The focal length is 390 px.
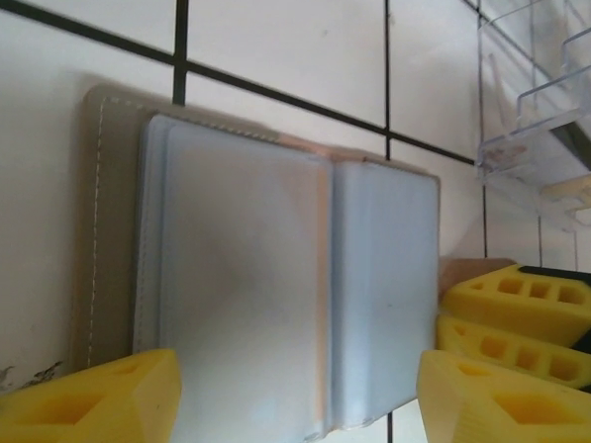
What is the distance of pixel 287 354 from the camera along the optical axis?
0.398 feet

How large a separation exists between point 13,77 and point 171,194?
0.04m

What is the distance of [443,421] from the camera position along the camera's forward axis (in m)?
0.08

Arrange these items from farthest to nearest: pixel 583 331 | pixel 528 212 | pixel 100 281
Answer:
pixel 528 212, pixel 583 331, pixel 100 281

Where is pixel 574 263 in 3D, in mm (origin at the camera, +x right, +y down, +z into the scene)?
(261, 39, 364)

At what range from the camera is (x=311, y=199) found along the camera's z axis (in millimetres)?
132

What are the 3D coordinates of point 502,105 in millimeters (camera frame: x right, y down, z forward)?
(140, -79, 265)

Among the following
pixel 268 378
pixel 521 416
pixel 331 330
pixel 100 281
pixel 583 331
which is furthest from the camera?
pixel 583 331

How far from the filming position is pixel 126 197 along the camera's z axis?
99 mm

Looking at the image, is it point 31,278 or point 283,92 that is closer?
point 31,278

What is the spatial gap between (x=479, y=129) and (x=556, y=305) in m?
0.12

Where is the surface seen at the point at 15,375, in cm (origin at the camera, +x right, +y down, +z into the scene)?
(-6.0, 3.3, 8.2)

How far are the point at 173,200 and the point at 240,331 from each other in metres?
0.04

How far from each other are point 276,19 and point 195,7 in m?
0.03

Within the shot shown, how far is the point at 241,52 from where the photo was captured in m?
0.13

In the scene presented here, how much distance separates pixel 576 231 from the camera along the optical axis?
372 mm

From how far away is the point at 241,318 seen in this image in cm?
11.1

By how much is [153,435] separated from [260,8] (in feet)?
0.42

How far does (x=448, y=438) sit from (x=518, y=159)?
8.35 inches

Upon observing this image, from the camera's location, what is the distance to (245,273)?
113 mm

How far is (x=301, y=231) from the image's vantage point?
0.13 metres

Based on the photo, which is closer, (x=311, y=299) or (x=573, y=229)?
(x=311, y=299)

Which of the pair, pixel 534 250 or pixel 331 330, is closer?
pixel 331 330
